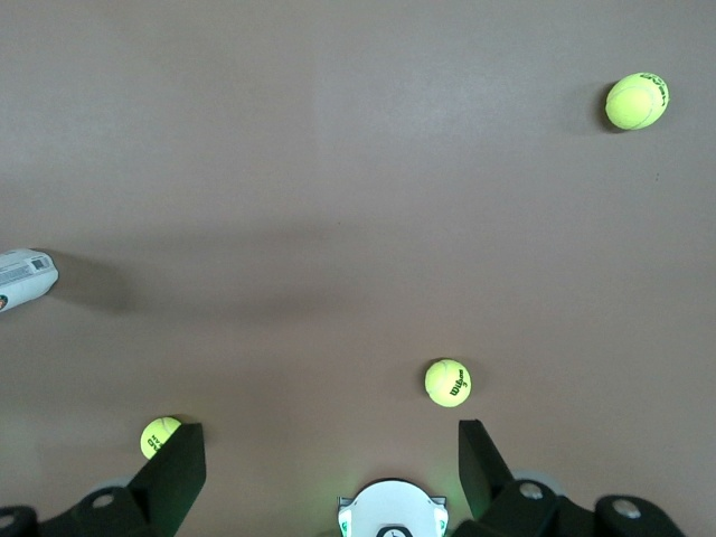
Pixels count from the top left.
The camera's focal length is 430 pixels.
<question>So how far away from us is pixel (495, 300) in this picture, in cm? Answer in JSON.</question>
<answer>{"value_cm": 65.3}</answer>
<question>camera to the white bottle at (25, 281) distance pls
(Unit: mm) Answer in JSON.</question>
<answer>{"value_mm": 586}</answer>
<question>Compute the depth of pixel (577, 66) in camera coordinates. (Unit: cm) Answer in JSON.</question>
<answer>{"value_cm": 56.4}</answer>
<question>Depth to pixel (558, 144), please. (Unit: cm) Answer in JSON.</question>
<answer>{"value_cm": 59.2}</answer>
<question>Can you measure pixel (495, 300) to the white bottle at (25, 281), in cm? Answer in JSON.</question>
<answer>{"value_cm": 66.6}</answer>
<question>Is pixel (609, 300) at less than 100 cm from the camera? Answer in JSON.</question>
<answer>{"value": true}</answer>
